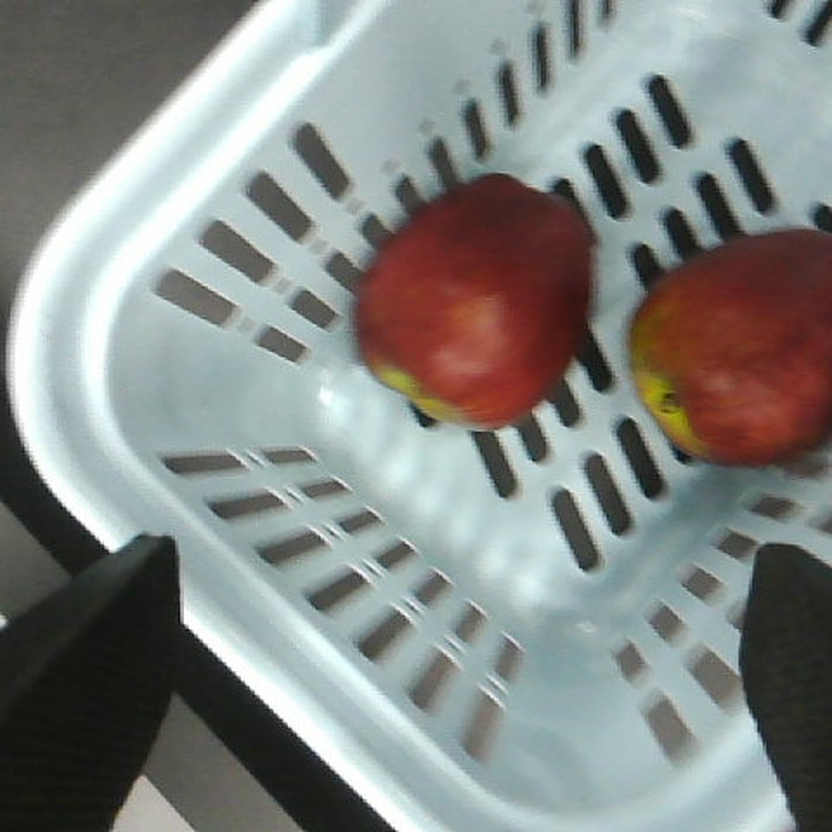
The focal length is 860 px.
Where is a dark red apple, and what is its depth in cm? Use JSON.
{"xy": [474, 302], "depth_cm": 25.9}
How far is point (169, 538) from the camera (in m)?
0.115
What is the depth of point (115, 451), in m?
0.188
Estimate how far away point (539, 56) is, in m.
0.273
